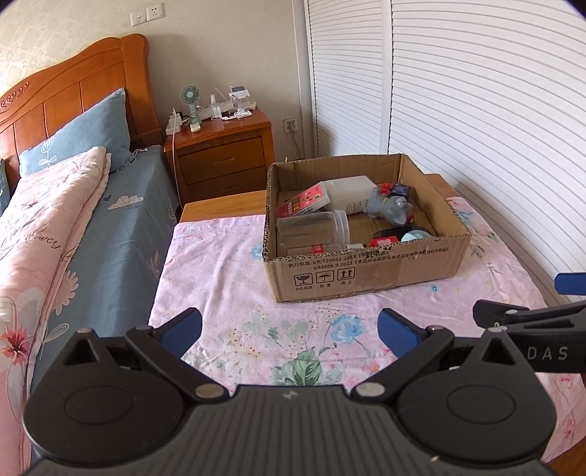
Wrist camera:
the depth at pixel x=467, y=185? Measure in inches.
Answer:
21.6 inches
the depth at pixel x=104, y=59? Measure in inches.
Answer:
33.2 inches
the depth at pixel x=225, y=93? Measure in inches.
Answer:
50.3 inches
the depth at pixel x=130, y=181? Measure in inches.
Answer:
34.0 inches
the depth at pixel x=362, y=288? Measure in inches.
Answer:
12.7 inches
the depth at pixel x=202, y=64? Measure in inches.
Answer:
44.7 inches
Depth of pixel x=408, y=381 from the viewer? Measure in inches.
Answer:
2.5 inches
